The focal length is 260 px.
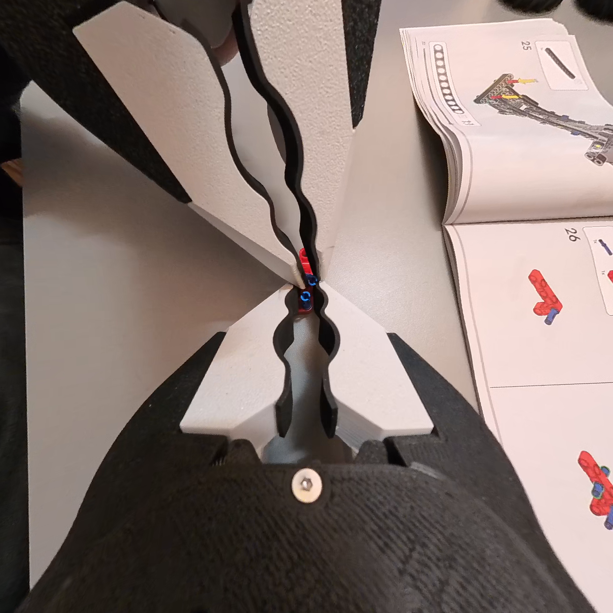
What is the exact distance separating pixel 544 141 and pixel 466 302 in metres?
0.101

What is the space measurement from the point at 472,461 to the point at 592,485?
0.130 m

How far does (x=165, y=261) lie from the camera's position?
16.2 centimetres

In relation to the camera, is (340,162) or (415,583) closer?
(415,583)

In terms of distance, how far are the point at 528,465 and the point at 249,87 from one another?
30.1 centimetres

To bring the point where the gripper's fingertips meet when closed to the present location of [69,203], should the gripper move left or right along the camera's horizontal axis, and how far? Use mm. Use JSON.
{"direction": "left", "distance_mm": 161}

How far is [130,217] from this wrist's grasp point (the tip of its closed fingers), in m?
0.127

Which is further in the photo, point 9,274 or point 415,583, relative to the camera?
point 9,274

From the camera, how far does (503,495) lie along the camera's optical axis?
5.2 centimetres

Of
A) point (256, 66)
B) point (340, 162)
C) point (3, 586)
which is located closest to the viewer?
point (256, 66)

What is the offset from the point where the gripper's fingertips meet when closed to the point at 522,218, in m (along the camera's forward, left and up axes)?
(0.005, -0.132, 0.040)

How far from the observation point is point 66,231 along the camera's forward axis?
169 millimetres

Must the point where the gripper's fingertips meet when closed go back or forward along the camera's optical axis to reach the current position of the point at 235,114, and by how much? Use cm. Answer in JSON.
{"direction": "forward", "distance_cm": 4.0}

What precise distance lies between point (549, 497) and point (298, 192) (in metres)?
0.180

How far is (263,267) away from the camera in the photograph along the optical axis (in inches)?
6.28

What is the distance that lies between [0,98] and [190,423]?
0.264 m

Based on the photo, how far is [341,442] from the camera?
132 mm

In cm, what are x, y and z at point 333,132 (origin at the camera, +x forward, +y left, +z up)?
(8.3, -0.9, 5.6)

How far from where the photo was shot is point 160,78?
0.064 meters

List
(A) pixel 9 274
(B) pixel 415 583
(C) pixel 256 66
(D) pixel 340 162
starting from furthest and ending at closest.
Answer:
1. (A) pixel 9 274
2. (D) pixel 340 162
3. (C) pixel 256 66
4. (B) pixel 415 583

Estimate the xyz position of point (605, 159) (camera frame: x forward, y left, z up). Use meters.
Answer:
(0.140, -0.162, 0.080)

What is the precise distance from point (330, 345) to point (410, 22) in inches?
11.37

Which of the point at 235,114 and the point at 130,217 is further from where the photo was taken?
the point at 235,114

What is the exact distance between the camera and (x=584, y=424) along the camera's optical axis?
0.131 meters

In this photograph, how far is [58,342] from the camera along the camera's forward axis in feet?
0.490

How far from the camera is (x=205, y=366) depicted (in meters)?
0.080

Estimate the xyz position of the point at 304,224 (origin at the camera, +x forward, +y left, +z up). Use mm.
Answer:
(107, 1, 34)
